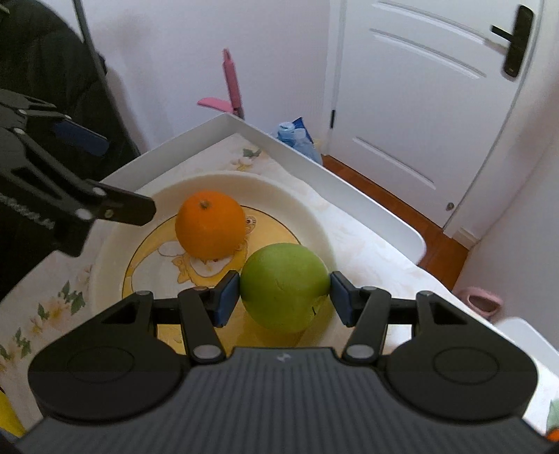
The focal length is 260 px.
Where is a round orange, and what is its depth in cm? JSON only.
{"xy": [210, 224], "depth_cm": 18.6}
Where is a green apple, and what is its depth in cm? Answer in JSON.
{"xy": [284, 279], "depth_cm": 11.9}
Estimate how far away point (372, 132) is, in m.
1.150
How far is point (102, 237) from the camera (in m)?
0.222
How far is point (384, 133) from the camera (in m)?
1.102
